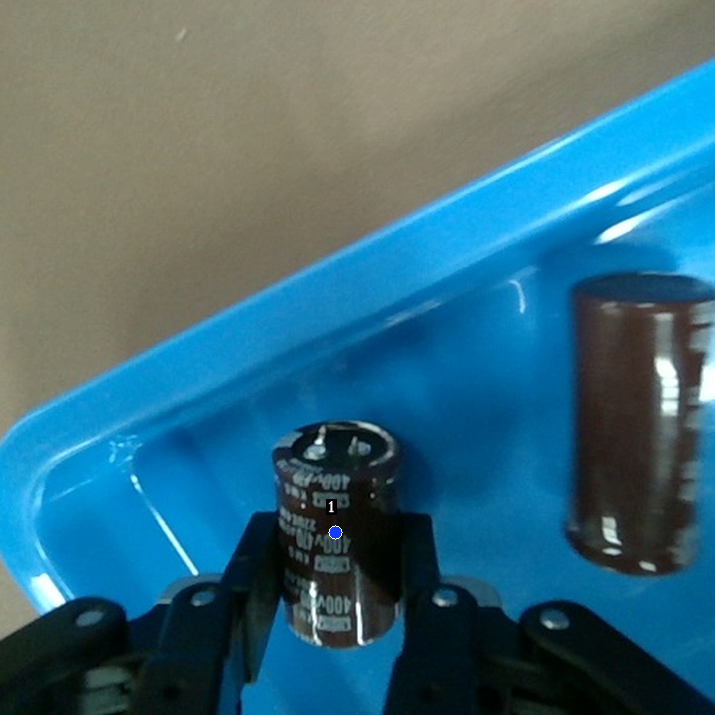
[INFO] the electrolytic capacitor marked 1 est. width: 2.7 centimeters
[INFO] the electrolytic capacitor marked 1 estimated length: 5.1 centimeters
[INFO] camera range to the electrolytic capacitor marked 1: 13.3 centimeters
